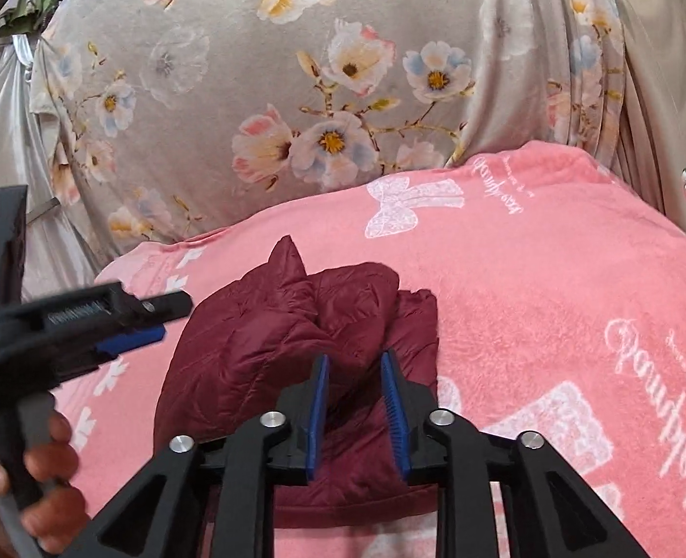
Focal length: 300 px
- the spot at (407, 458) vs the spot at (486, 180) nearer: The spot at (407, 458)
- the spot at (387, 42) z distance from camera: 20 in
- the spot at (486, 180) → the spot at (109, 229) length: 45 in
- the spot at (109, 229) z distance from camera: 31 in
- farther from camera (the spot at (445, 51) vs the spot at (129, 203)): The spot at (129, 203)
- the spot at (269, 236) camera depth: 27 in
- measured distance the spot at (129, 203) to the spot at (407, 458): 40 in
